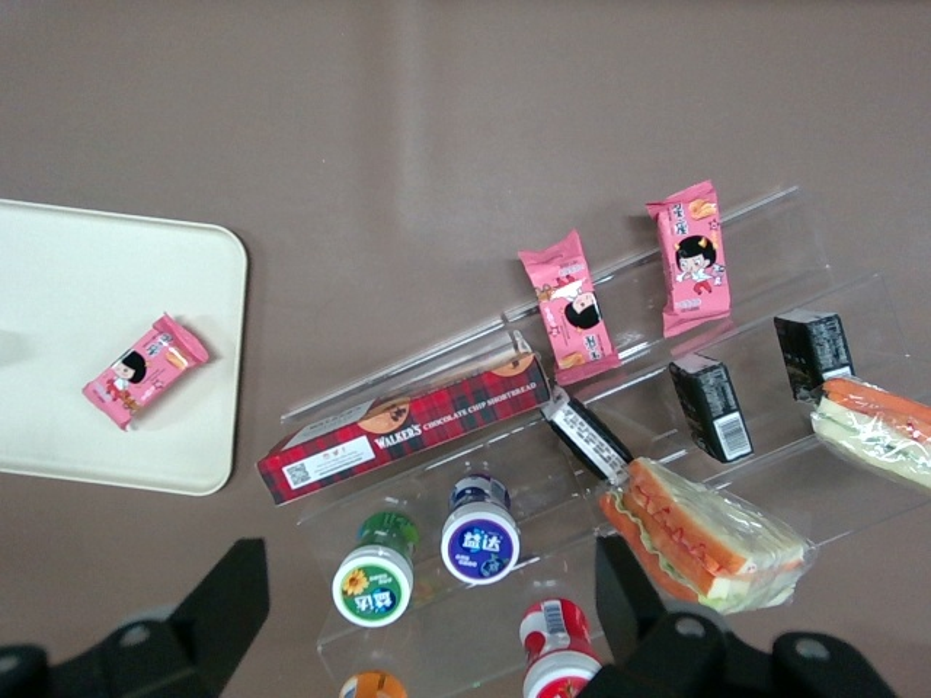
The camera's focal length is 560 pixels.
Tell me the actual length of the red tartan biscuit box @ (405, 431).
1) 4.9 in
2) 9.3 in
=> 2
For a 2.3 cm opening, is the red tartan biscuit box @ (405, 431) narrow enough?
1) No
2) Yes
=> 1
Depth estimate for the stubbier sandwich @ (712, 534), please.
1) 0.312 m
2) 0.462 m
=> 1
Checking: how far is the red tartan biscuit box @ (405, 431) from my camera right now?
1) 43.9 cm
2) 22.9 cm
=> 1
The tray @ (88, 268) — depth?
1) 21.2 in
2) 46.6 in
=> 1
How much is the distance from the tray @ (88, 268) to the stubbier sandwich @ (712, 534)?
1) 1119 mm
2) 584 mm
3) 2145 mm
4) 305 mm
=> 2
